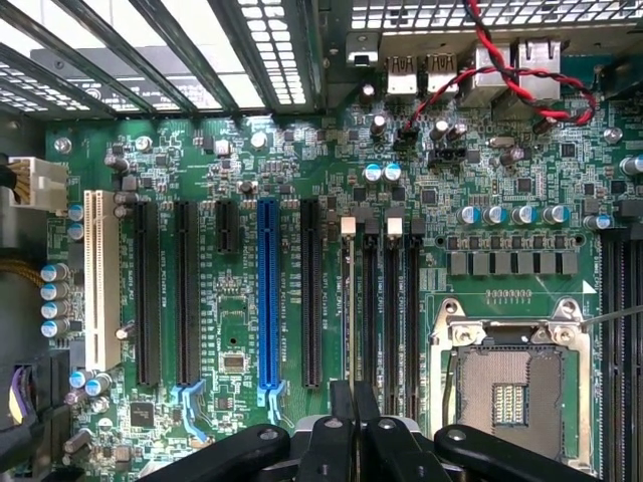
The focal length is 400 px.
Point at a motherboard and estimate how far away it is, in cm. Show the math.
Position in the image: (251, 261)
Endpoints: (44, 289), (626, 280)
Span in pixels = √((626 − 44)² + (289 − 280)²) = 582 px
Actual span ≈ 28.3 cm
Distance = focal length × actual span ÷ span in pixels = 400 × 28.3 ÷ 582 = 19.5 cm
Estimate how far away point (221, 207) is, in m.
0.19
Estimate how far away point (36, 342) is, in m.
0.20
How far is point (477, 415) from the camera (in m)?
0.19
